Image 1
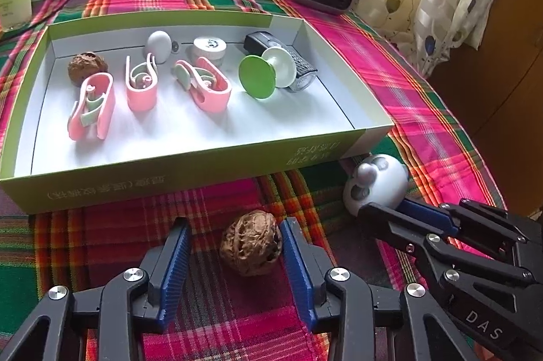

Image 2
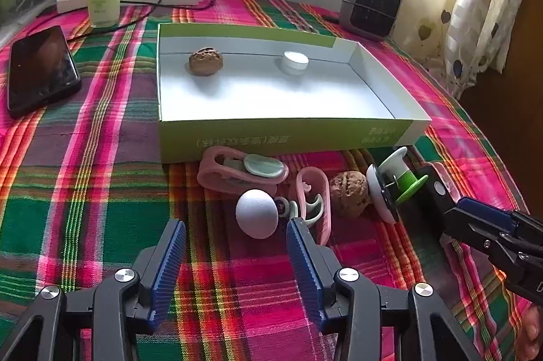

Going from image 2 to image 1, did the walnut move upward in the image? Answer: no
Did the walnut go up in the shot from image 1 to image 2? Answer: yes
